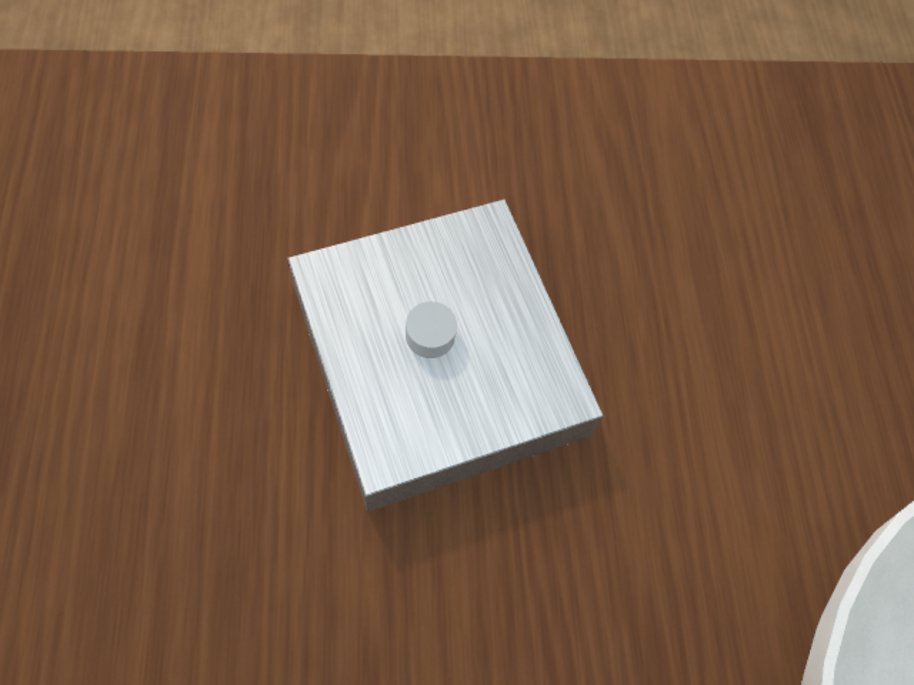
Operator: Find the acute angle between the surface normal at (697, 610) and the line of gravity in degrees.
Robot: 0
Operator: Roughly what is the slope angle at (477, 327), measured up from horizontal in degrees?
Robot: 0
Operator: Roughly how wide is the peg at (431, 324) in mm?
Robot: 19
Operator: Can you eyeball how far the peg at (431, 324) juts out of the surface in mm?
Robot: 10
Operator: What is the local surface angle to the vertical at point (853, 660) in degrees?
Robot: 49
